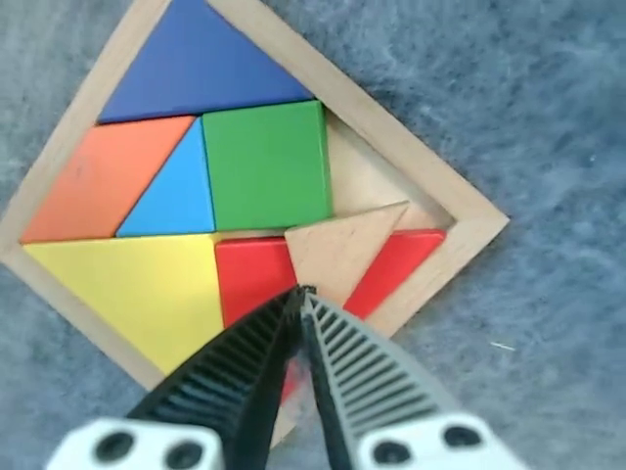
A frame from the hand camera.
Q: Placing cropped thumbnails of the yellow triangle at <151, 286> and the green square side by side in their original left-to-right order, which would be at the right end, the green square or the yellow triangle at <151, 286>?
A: the green square
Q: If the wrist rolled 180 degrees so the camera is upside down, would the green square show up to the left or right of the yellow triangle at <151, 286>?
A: left
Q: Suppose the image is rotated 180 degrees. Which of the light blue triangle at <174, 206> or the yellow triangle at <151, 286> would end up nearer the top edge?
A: the yellow triangle
